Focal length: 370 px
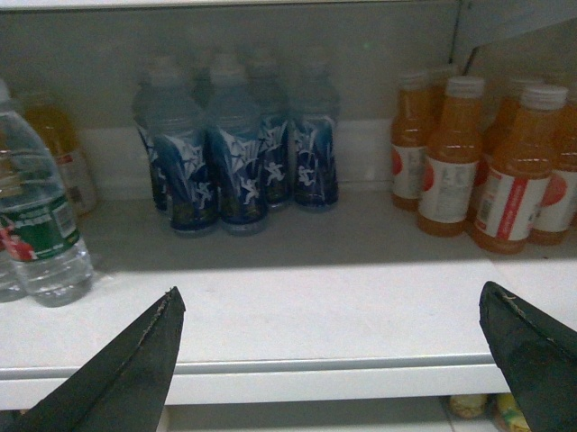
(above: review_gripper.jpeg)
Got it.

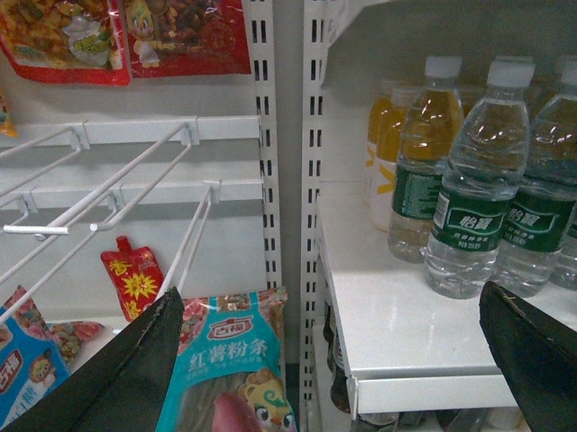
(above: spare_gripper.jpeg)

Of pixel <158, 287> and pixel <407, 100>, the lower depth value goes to pixel <407, 100>.
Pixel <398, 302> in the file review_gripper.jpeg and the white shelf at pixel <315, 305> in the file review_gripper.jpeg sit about 8.6 centimeters from each other.
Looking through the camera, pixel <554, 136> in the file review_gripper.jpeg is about 41.5 centimeters away.
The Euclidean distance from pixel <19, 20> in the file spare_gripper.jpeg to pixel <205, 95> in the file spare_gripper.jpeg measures 21.4 centimeters.
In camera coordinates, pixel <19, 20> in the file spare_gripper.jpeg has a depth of 40.5 centimeters.
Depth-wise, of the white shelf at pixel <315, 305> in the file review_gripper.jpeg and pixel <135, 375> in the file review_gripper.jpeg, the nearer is pixel <135, 375> in the file review_gripper.jpeg.
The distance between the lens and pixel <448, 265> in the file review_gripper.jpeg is 43.0 centimeters.
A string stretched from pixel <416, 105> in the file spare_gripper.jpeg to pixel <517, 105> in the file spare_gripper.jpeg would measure 9.1 centimeters.
